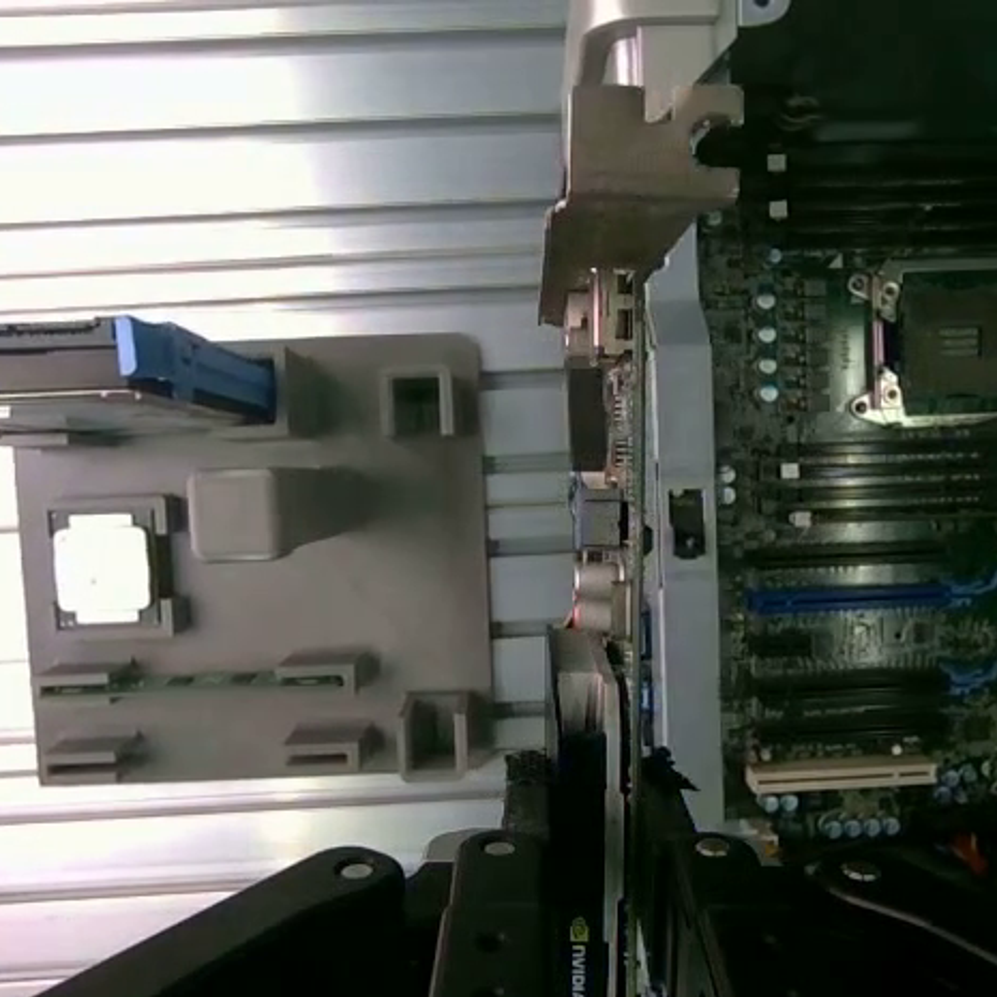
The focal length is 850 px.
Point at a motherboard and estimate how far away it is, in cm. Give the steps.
Pixel: (976, 417)
Opposite edges: (969, 148), (977, 802)
Apparent size = √((977 − 969)² + (802 − 148)²) = 654 px
Physical size ≈ 30.4 cm
Depth = focal length × physical size / apparent size = 850 × 30.4 / 654 = 39.5 cm
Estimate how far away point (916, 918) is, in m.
0.09
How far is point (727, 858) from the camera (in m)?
0.10
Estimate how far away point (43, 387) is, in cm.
24.4
